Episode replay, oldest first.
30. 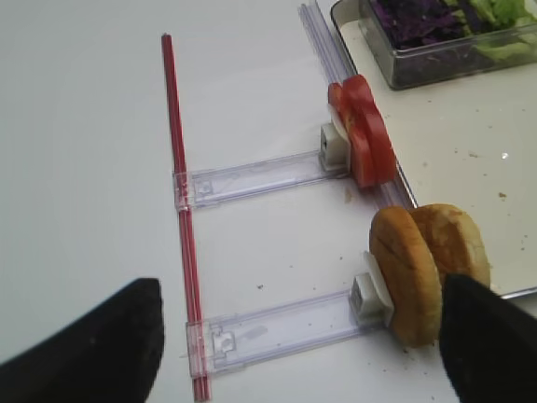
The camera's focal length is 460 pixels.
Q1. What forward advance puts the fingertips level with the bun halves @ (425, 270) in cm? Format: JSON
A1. {"answer_cm": 11.9}

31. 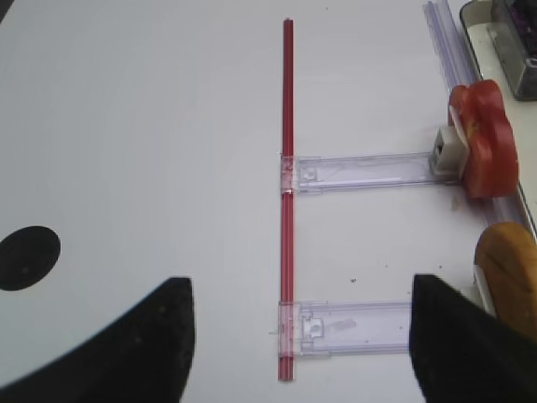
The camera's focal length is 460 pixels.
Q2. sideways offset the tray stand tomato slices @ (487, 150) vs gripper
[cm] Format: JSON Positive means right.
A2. {"right_cm": 13.7}

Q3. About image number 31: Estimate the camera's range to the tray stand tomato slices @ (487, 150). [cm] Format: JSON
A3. {"answer_cm": 33.2}

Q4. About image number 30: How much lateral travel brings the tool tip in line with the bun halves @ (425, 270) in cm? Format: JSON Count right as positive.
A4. {"right_cm": 7.0}

